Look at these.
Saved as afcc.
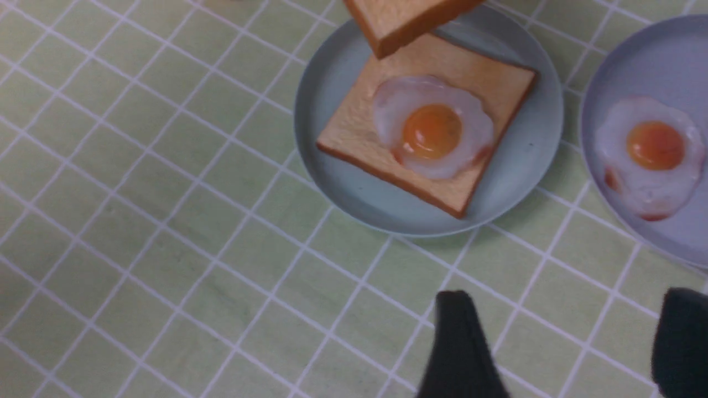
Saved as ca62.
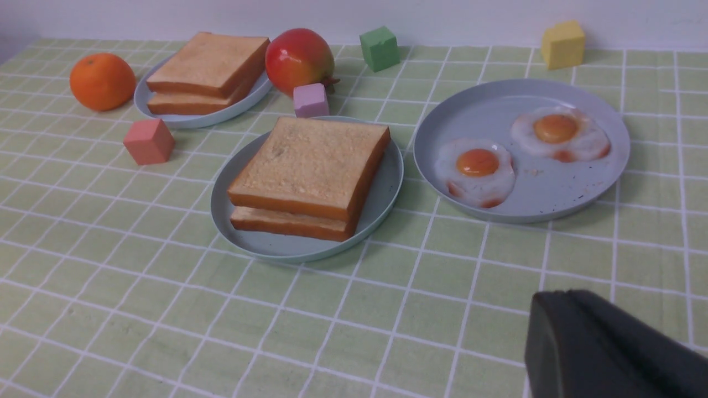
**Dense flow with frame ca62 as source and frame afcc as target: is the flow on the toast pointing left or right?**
Right.

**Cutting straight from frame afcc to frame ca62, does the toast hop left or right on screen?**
Left.

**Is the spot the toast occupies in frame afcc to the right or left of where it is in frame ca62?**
Right.

